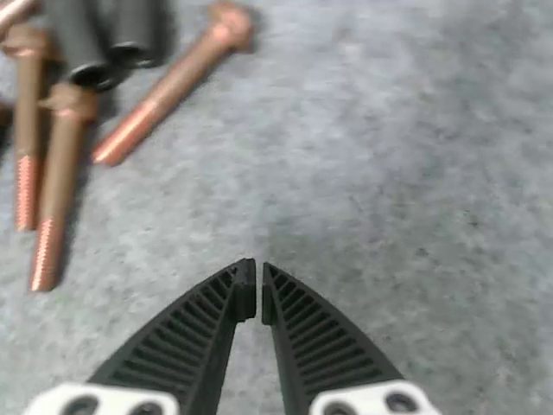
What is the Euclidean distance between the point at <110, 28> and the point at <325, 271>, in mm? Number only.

123

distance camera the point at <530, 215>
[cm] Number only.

13.4

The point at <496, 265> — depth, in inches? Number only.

5.2

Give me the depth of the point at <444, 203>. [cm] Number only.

13.6

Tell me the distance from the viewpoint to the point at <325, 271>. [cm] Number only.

13.7

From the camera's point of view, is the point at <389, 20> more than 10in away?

no

